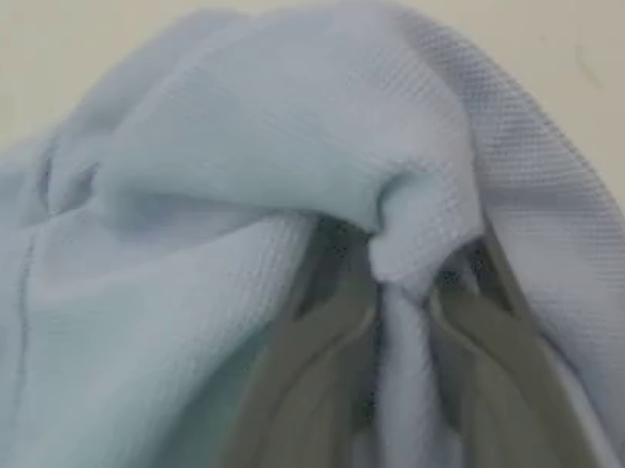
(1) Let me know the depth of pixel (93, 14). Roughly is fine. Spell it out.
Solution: sixteen inches
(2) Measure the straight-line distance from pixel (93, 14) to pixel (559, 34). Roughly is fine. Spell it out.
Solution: ten inches
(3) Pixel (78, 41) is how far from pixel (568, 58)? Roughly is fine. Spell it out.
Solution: ten inches
